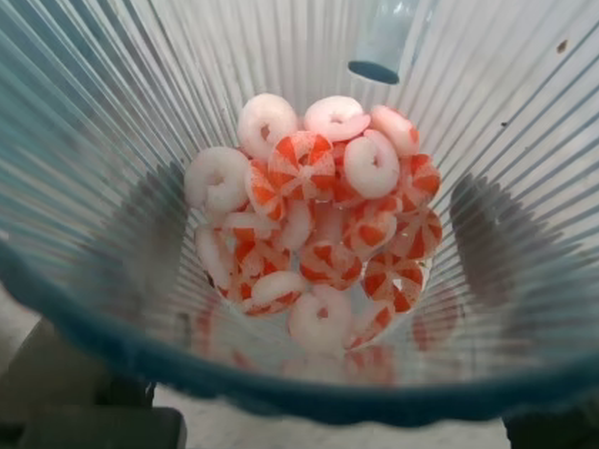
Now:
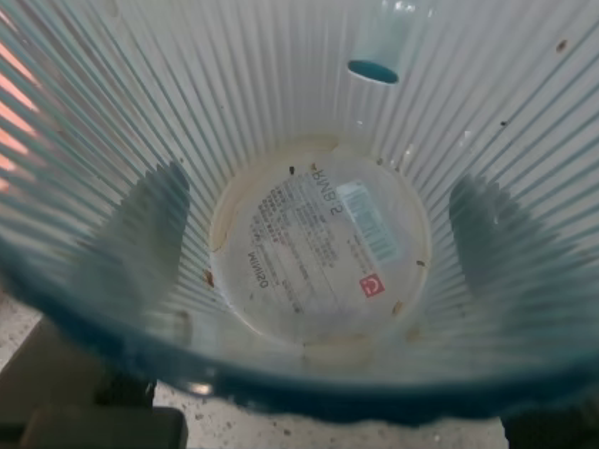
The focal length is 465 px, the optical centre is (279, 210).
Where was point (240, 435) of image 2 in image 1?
out of view
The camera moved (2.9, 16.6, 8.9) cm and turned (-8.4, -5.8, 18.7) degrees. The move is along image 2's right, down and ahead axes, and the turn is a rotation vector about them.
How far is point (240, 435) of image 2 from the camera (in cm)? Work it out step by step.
In image 1: out of view, so can't triangulate
Estimated depth ≈ 21.3 cm
